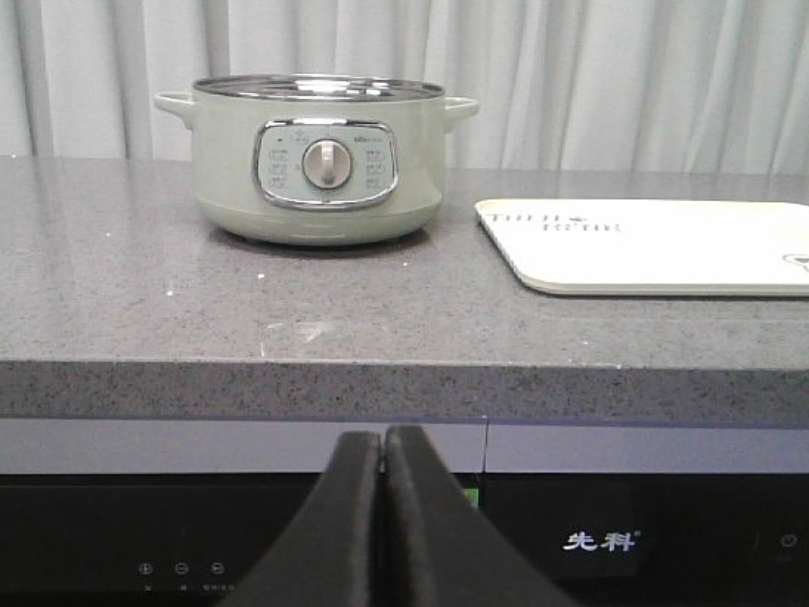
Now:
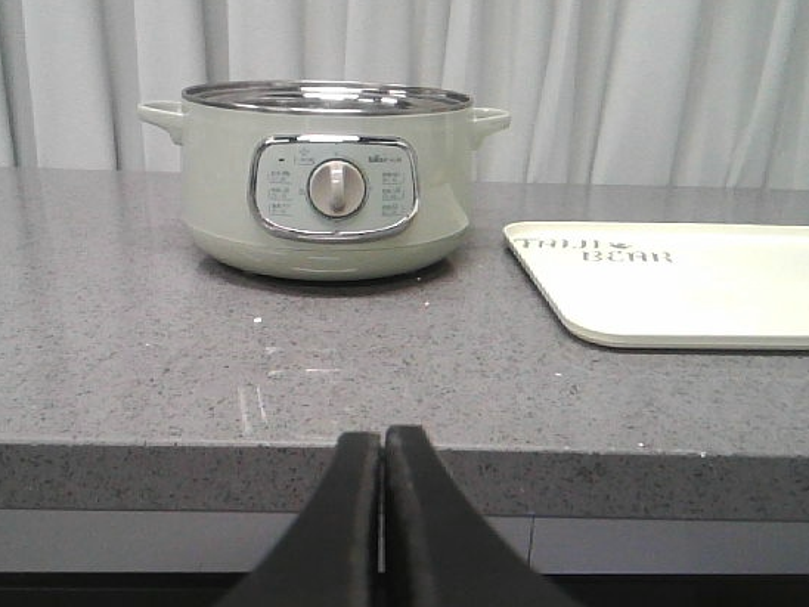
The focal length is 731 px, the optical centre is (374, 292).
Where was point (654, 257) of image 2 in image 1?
[605, 228]
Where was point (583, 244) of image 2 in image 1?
[545, 218]
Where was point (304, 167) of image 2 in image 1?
[300, 146]
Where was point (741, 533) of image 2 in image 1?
[655, 435]
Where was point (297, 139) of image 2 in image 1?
[293, 122]
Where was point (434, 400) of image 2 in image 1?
[407, 332]
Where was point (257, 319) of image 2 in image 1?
[260, 275]
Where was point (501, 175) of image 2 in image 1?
[478, 161]
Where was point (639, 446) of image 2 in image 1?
[569, 361]
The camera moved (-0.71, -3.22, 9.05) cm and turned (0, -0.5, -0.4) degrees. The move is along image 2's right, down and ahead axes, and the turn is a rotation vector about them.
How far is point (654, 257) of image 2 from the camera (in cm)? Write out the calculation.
In image 1: (605, 228)
Lens distortion: small
With the camera's turn undone = (605, 228) rotated by (0, 0.5, 0.4) degrees = (612, 229)
Shift in x = 612 - 654 = -42 px
Pixels from centre = 612 - 374 = 238 px
Depth = (focal length · move right - pixels from centre · move ahead) / shift = (731 · (-0.71) - 238 · 9.05) / (-42) = (-519.01 - 2153.9) / (-42) = -2672.91 / (-42) = 63.6 cm
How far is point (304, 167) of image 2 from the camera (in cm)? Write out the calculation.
In image 1: (300, 146)
Lens distortion: small
With the camera's turn undone = (300, 146) rotated by (0, 0.5, 0.4) degrees = (307, 146)
Shift in y = 146 - 167 = -21 px
Pixels from centre = 146 - 292 = -146 px
Depth = (focal length · move down - pixels from centre · move ahead) / shift = (731 · (-3.22) - (-146) · 9.05) / (-21) = (-2353.82 - (-1321.3)) / (-21) = -1032.52 / (-21) = 49.2 cm
